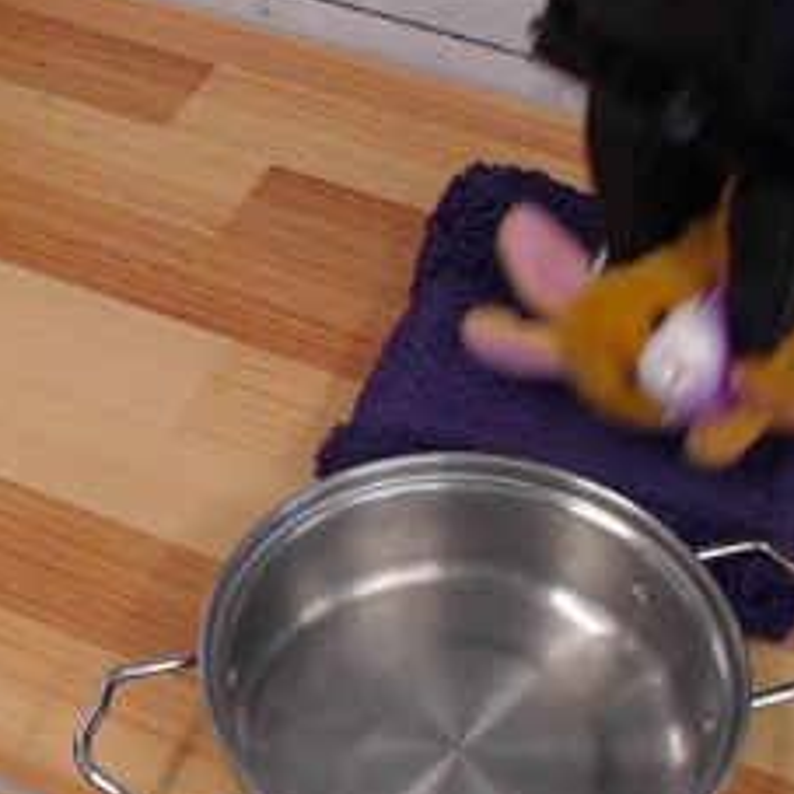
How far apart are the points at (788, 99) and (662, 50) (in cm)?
2.5
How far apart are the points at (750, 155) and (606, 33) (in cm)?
4.3
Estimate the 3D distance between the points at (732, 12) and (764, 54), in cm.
0.9
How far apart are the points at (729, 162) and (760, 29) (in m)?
0.04
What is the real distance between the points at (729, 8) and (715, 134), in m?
0.04
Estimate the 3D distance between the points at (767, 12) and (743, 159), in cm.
4.5
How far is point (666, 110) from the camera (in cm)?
41.3
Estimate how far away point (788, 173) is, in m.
0.39
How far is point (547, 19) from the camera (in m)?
0.43
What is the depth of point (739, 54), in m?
0.38
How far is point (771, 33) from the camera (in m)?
0.37
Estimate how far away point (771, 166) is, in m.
0.40
